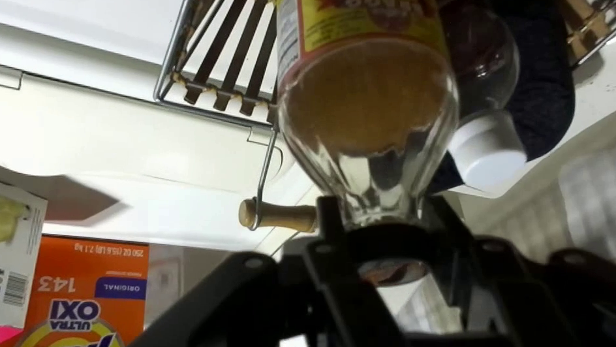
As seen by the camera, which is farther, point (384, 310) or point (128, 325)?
point (128, 325)

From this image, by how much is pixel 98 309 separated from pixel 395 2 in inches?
21.42

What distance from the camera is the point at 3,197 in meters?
0.493

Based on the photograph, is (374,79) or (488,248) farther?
(374,79)

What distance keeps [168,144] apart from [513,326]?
42.1 cm

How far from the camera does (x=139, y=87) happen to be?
41.3 cm

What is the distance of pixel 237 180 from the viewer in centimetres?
53.3

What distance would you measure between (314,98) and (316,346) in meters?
0.087

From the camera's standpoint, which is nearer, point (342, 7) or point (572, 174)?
point (342, 7)

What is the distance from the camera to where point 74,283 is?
57.9 centimetres

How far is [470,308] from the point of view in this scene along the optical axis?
0.127 meters

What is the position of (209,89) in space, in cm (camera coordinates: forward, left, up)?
(31.1, 6.5, 5.5)

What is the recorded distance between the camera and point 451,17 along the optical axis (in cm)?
21.4

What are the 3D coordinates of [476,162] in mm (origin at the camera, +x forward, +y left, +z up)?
(203, -71, 5)

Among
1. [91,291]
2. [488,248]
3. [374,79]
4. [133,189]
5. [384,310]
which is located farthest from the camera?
[91,291]

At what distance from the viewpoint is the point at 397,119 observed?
0.538ft

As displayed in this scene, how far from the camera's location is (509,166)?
20.5cm

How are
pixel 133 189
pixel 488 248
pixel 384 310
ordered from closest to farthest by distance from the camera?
pixel 384 310 → pixel 488 248 → pixel 133 189

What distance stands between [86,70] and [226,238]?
33.4cm

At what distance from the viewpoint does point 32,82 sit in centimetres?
38.6

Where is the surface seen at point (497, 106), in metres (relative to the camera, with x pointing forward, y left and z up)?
(0.213, -0.083, 0.030)

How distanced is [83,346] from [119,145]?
253mm

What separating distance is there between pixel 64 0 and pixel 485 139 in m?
0.308
